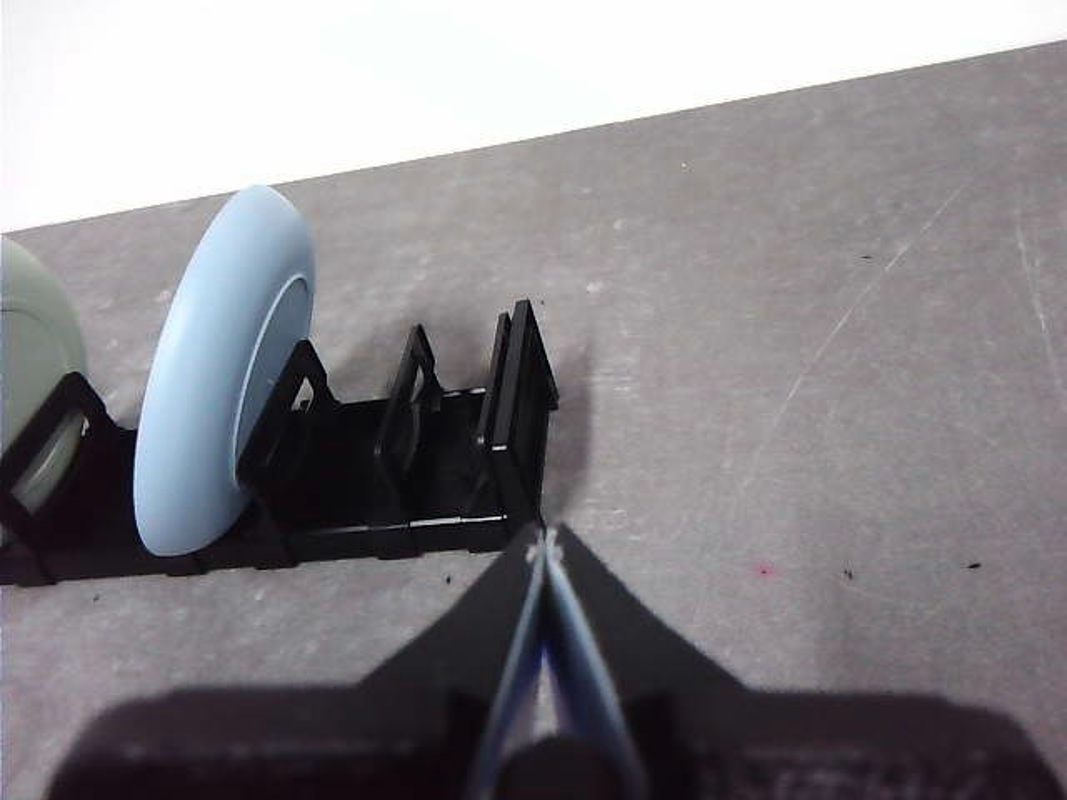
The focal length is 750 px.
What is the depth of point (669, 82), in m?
0.735
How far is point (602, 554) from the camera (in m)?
0.385
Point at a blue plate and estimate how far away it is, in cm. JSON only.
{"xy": [222, 389], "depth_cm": 33.0}
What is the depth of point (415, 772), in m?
0.052
